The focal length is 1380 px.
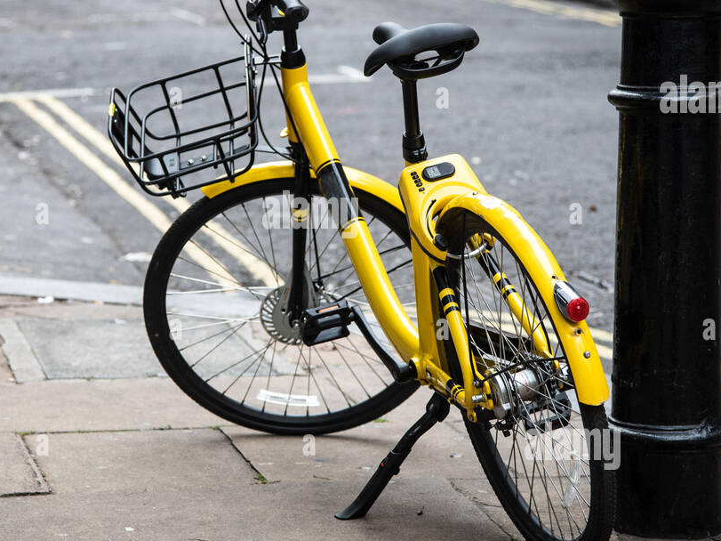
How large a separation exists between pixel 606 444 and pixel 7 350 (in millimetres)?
2602

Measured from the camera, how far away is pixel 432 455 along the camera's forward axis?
416cm

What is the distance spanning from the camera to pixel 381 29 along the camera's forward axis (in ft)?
12.3

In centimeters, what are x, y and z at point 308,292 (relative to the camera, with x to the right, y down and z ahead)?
(-16, 7, 419)

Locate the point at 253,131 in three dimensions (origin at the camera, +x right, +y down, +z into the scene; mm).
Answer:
(-297, -387, 3832)

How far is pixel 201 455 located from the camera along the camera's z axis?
160 inches

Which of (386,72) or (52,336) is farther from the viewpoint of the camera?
(386,72)

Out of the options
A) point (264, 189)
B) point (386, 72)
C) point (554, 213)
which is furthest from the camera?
point (386, 72)

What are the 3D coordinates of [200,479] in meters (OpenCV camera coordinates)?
(-0.45, 0.58, 3.86)

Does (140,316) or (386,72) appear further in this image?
(386,72)

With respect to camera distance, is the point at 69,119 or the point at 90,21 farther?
the point at 90,21

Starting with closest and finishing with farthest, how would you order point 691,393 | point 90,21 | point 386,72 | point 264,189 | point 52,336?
point 691,393, point 264,189, point 52,336, point 386,72, point 90,21

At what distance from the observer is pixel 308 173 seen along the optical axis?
4.05m

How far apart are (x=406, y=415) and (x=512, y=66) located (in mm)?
7601

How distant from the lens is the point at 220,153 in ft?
12.4

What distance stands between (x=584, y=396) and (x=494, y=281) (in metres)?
0.47

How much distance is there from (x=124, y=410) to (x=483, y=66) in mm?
7817

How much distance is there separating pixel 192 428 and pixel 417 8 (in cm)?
1153

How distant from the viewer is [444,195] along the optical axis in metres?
3.54

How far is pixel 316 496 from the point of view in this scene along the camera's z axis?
3.76m

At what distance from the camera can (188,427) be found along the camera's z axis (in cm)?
429

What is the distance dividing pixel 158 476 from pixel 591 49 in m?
9.55

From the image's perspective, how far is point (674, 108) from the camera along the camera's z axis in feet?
10.9
